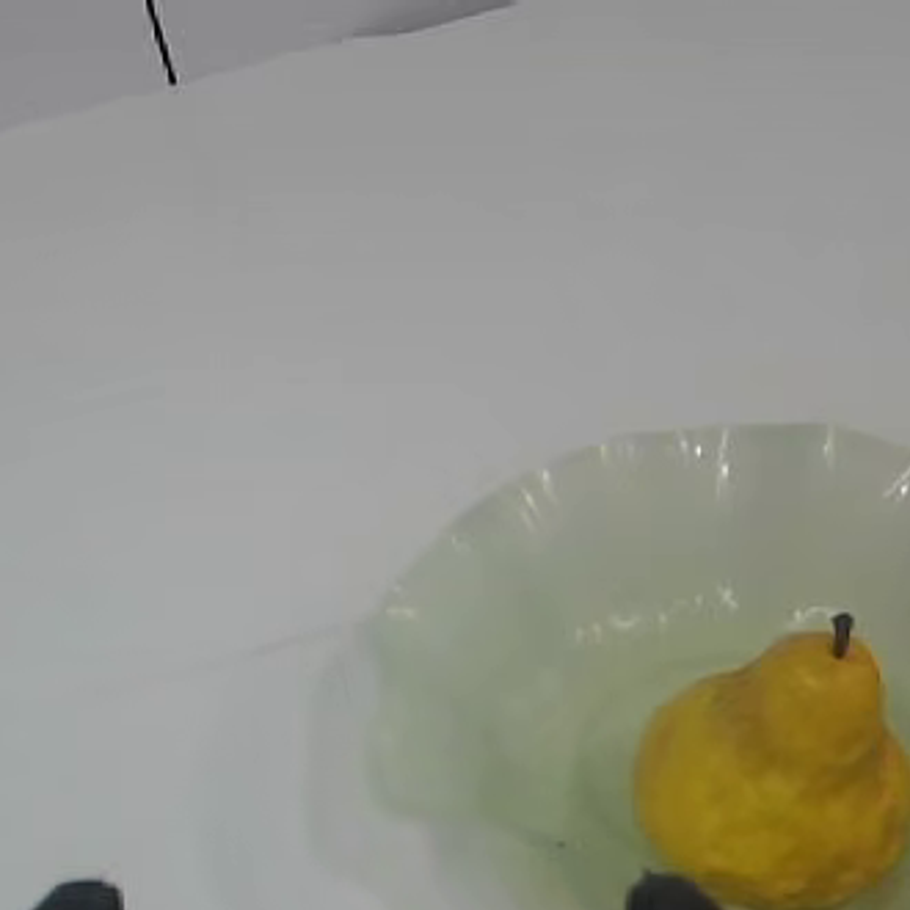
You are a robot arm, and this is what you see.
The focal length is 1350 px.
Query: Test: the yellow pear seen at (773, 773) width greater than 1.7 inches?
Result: yep
